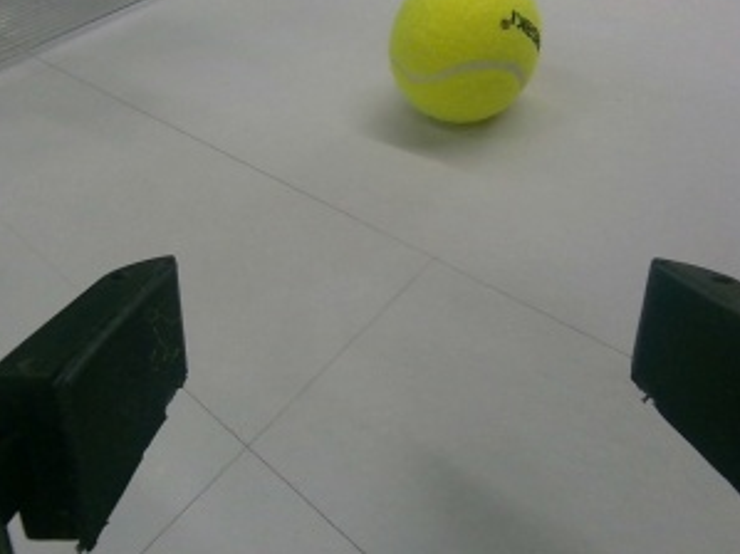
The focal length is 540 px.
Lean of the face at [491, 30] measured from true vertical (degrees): 33
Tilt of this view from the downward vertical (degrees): 41
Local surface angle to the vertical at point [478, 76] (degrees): 5
